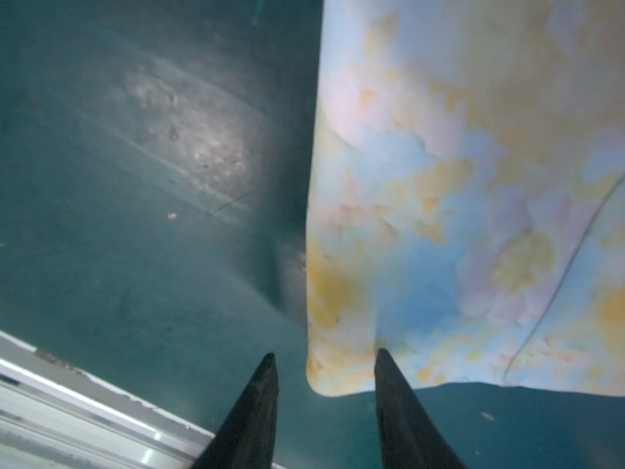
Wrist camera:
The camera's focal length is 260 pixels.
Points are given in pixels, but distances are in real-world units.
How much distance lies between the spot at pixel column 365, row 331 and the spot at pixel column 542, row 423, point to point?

Approximately 0.158 metres.

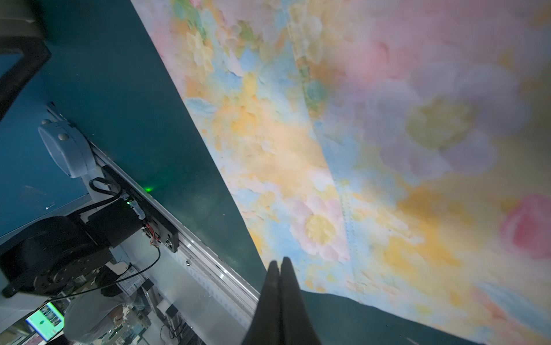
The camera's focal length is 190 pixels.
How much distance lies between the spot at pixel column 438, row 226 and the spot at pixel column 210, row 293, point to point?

Approximately 0.393 metres.

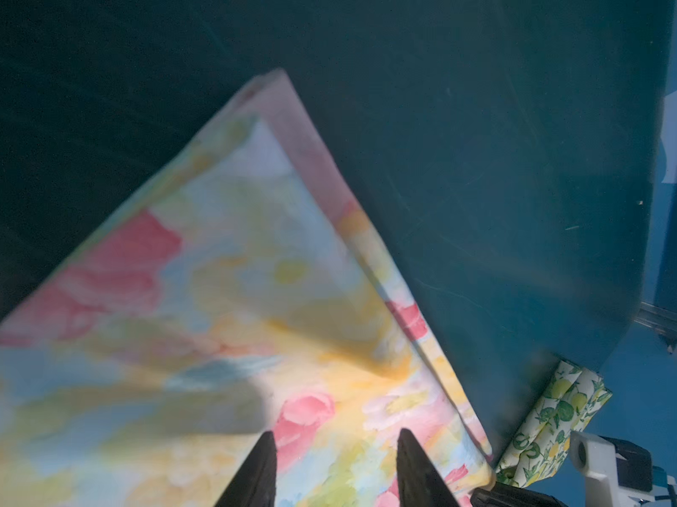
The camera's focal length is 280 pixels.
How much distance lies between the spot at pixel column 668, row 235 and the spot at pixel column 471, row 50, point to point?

Approximately 0.475 metres.

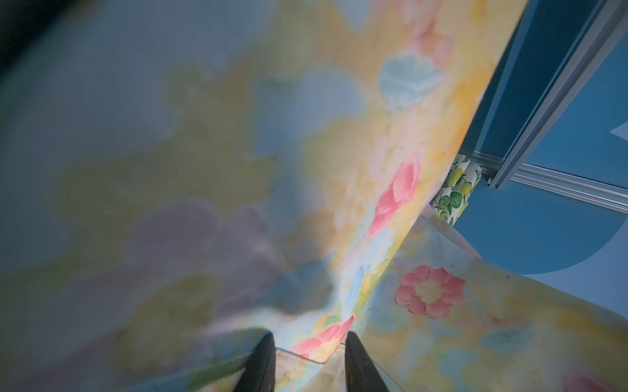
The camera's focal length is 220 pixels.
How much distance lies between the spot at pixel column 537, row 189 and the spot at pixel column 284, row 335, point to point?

Approximately 0.767 metres.

